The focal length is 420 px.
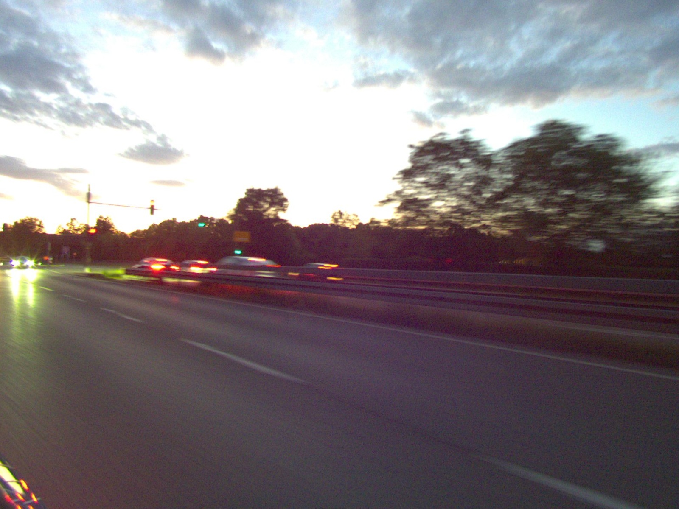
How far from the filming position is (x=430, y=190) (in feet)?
109

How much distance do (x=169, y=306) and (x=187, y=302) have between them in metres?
1.48

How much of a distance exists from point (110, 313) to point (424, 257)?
103ft

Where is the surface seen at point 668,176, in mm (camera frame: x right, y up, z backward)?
(23780, 5486, -30991)

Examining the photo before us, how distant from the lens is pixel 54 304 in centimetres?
1301

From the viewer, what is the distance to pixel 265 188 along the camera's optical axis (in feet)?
188

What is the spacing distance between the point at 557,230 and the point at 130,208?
3339 centimetres

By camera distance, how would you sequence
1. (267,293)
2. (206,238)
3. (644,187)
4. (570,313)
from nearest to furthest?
(570,313)
(267,293)
(644,187)
(206,238)

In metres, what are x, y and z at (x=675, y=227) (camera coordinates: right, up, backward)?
(22.42, 1.79, -28.64)

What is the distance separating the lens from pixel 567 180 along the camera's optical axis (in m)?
32.0

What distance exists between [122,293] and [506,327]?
14887mm

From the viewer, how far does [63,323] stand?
940 cm

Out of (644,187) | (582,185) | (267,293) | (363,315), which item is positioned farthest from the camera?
(582,185)

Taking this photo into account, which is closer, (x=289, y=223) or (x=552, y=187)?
(x=552, y=187)

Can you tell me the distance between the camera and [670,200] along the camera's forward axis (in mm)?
31976

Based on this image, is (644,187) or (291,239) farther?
(291,239)

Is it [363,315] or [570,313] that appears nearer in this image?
[570,313]

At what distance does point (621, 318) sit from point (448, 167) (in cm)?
3055

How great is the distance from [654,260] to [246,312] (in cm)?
2679

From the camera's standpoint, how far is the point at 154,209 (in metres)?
37.3

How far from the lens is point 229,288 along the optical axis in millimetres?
17529

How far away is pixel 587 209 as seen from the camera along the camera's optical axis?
30763mm

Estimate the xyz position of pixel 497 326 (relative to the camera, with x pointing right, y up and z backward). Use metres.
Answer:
(3.25, -1.44, -8.78)
